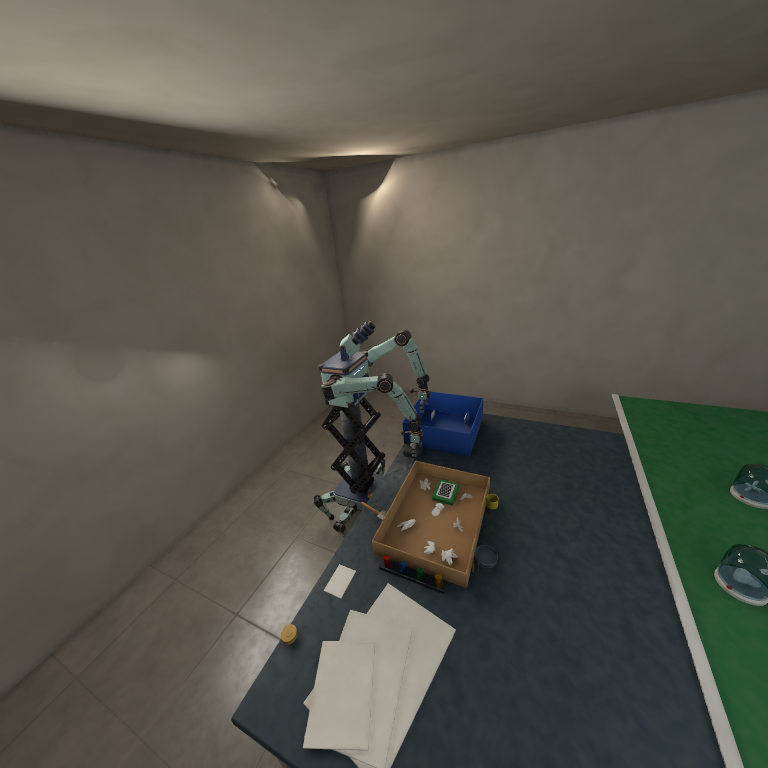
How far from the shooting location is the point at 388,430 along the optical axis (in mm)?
3705

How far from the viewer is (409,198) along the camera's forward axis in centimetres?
343.0

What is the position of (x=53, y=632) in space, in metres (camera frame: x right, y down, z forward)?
(-1.978, 1.488, 1.941)

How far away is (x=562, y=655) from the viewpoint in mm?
1129

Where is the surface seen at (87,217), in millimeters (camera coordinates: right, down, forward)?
(-1705, -958, 1865)

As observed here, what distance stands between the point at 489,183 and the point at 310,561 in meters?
3.606

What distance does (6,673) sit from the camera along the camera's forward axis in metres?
1.775

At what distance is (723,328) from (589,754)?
3.414 metres

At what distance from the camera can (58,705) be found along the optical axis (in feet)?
5.619

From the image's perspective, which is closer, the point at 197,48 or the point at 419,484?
the point at 197,48

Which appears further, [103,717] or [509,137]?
[509,137]

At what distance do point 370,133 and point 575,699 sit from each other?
3156 mm

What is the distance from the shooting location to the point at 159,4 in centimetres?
87.5

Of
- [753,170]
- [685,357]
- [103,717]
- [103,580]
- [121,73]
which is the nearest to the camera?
[121,73]

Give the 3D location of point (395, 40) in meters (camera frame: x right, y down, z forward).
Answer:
(0.041, -1.232, 1.163)

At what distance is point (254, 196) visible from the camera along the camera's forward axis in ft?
9.458

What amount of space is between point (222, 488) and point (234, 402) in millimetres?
783

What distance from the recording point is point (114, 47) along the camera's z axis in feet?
3.415

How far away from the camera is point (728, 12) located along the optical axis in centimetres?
119.9

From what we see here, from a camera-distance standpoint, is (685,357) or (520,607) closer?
(520,607)

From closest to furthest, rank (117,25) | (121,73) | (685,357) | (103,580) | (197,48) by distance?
(117,25), (197,48), (121,73), (103,580), (685,357)

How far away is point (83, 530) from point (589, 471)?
10.163 ft

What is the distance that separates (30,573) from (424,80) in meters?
3.315
